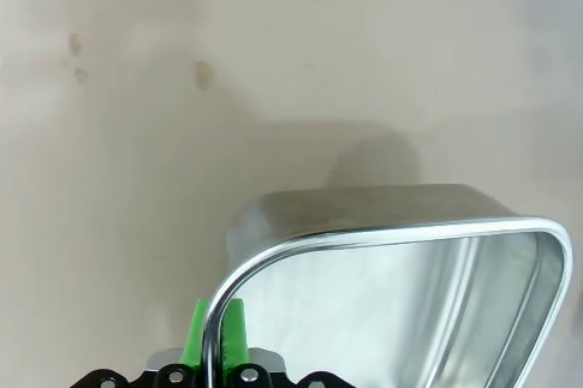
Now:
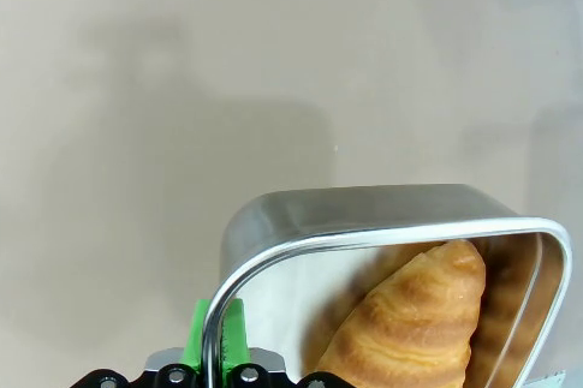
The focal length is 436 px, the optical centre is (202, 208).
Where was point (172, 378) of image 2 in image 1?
on the gripper
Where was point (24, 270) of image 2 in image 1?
out of view
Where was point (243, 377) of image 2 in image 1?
on the gripper
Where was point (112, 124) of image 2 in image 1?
[99, 296]
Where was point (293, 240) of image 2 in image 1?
moved
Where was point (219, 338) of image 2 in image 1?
on the gripper
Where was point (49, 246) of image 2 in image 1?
out of view
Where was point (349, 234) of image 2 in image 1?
moved
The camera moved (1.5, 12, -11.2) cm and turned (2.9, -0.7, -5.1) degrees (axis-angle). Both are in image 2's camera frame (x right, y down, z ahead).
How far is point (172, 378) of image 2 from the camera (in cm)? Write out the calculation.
In image 1: it moves with the camera, so can't triangulate
Depth by eye ~ 10.5 cm
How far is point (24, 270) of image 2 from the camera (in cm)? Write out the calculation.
In image 1: out of view, so can't triangulate
Depth by eye ~ 37.6 cm
